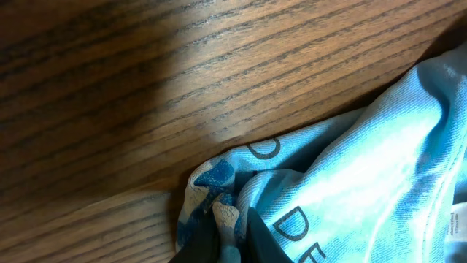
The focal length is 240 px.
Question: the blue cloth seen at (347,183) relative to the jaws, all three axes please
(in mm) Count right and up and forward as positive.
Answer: 51, 5, 14

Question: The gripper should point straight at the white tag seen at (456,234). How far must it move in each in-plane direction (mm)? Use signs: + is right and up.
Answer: 123, -35

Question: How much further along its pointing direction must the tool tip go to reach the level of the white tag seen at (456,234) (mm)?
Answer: 21

